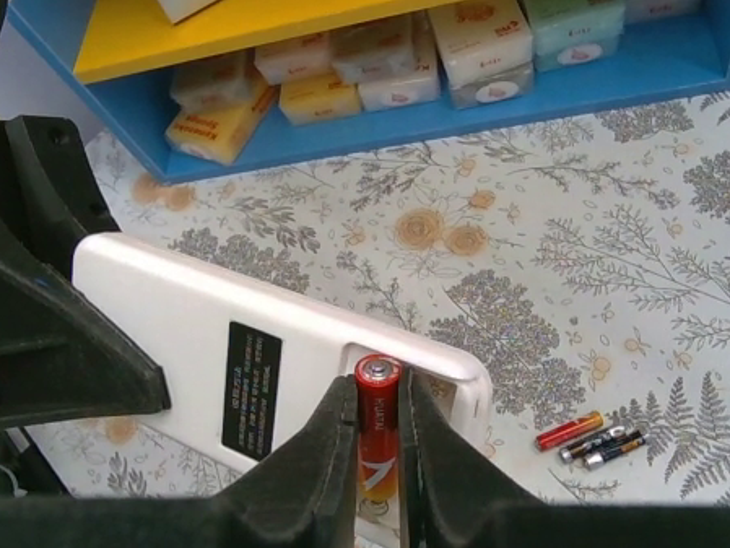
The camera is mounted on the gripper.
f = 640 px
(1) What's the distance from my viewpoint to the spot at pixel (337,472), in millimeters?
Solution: 91 millimeters.
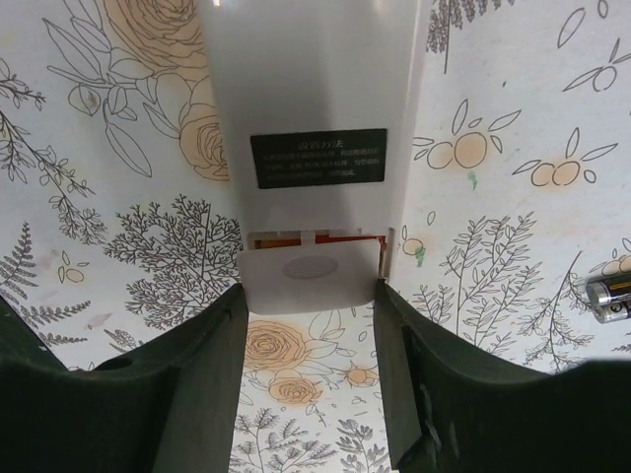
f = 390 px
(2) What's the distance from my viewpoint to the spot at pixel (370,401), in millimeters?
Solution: 223 millimeters.
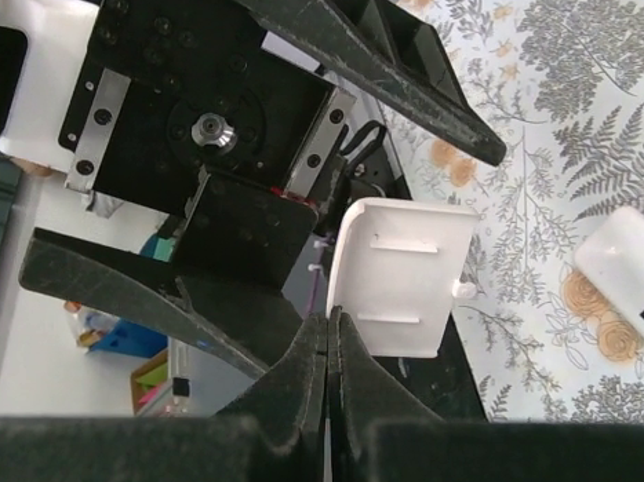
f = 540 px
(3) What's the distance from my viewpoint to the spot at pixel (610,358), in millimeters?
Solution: 347 millimeters.
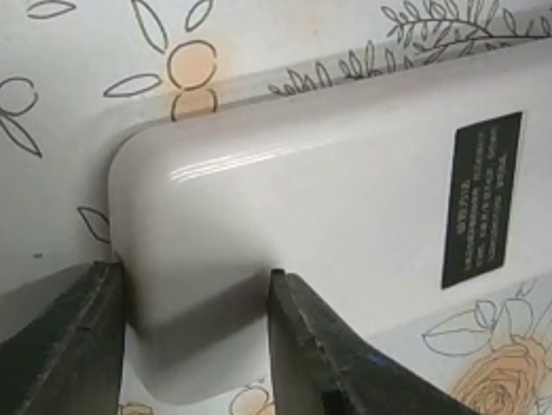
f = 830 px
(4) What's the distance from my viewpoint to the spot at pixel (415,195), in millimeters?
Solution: 161 millimeters.
